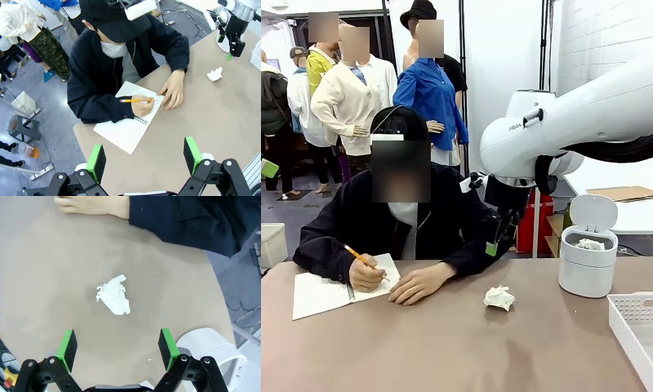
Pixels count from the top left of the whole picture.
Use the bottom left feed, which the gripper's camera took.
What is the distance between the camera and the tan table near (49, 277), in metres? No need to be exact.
0.28 metres
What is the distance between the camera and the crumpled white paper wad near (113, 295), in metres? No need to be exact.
0.29 metres
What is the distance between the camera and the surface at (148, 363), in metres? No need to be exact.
0.35 metres
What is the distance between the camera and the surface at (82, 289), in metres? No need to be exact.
0.29 metres
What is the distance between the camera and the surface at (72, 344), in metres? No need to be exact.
0.12 metres
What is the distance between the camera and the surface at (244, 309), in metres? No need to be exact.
1.36 metres
